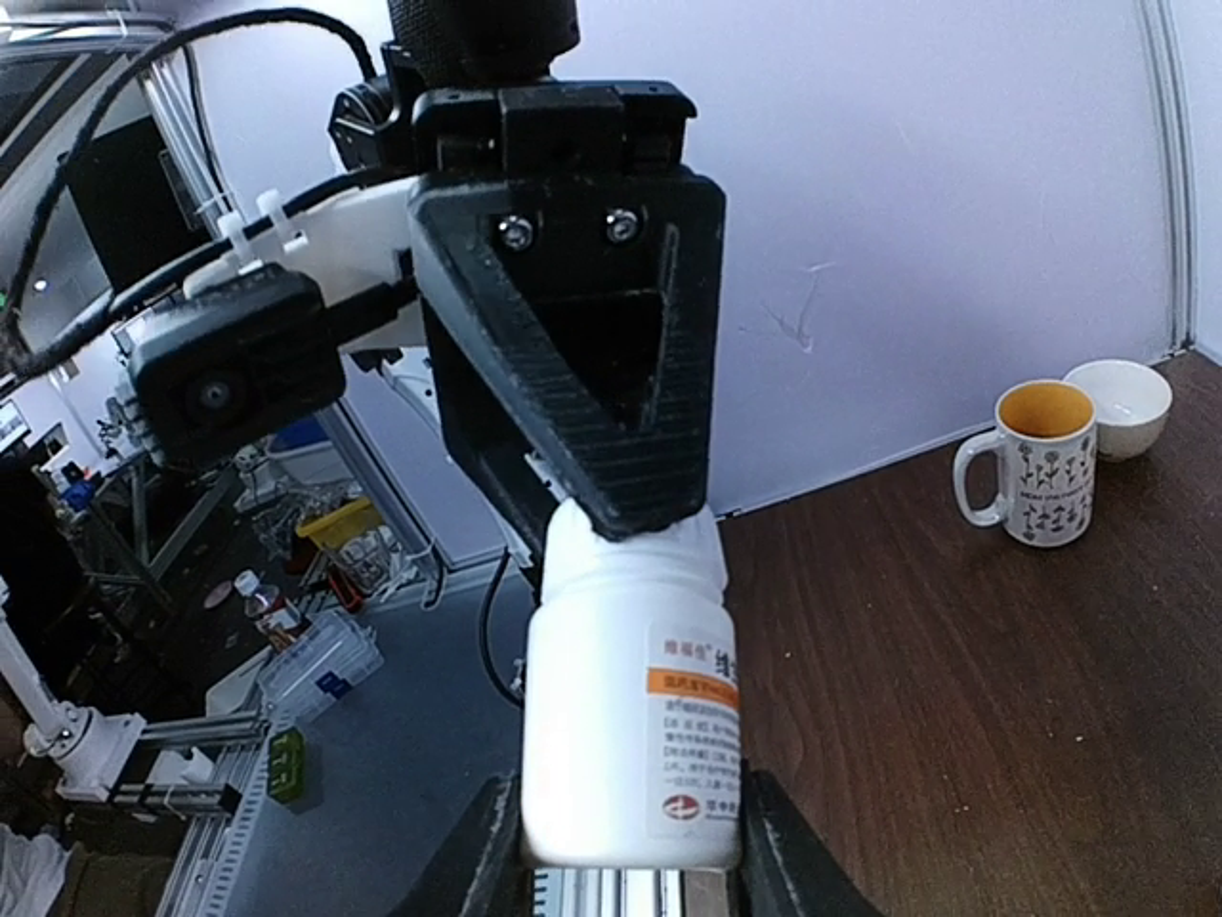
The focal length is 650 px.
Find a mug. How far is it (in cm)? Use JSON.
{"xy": [1045, 444], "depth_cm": 41.3}
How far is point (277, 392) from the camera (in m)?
0.136
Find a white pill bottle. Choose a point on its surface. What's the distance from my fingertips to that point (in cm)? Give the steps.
Where the fingertips would meet: pixel (630, 800), depth: about 9.2 cm
White pill bottle: pixel (631, 749), depth: about 7.3 cm
Ahead = object depth - fingertip depth = 7.3 - 9.2 = -1.9 cm
Right of the fingertips: about 0.0 cm
Down from the fingertips: about -1.9 cm
Straight-line distance = sqrt(ahead^2 + right^2 + down^2) = sqrt((-1.9)^2 + 0.0^2 + (-1.9)^2) = 2.7 cm
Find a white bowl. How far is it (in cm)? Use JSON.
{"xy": [1131, 396], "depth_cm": 50.8}
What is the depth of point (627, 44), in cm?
50.5
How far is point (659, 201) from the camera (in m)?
0.122
